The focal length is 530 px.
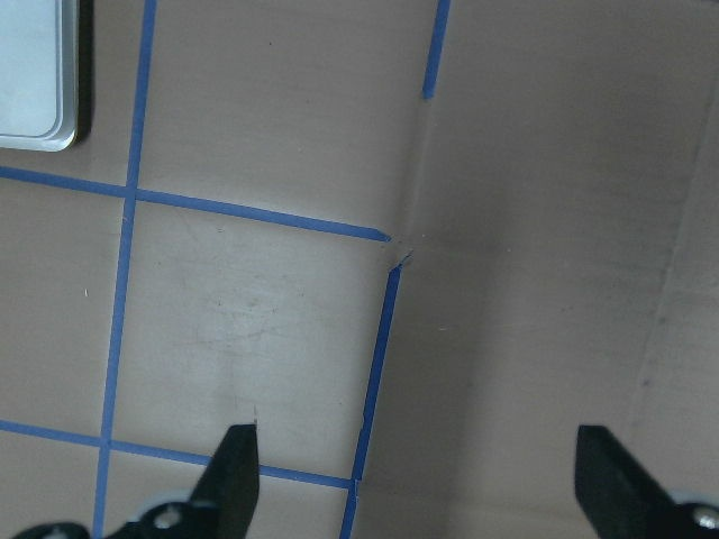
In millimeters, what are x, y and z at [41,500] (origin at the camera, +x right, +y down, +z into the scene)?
(-321, 228, 512)

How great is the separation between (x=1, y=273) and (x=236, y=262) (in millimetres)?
211

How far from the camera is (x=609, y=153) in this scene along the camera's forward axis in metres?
0.447

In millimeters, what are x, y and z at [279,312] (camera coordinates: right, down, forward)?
(-81, 40, 475)

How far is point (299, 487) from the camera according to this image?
509 mm

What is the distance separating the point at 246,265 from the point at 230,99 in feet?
0.465

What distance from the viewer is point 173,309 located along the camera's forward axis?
474 mm

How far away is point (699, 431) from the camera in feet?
1.636

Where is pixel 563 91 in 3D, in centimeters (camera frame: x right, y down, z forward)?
(16.2, -14.7, 43.8)

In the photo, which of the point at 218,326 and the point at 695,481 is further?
the point at 695,481

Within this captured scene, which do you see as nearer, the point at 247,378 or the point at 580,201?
the point at 580,201

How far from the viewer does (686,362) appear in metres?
0.483

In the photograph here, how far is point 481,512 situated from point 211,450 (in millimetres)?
268

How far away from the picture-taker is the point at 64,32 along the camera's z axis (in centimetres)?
41.4

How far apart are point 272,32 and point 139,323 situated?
28.0cm

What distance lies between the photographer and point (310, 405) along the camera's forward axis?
49.2 cm

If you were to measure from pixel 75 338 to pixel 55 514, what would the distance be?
187mm

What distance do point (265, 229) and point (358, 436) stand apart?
0.213 metres

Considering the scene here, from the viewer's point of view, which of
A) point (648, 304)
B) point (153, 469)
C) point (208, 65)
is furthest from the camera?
point (153, 469)

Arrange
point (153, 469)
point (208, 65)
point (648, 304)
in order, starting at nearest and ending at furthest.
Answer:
point (208, 65) < point (648, 304) < point (153, 469)

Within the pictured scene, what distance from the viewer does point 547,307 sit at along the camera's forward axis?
18.62 inches

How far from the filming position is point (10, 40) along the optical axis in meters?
0.414

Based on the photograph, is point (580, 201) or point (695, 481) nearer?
point (580, 201)
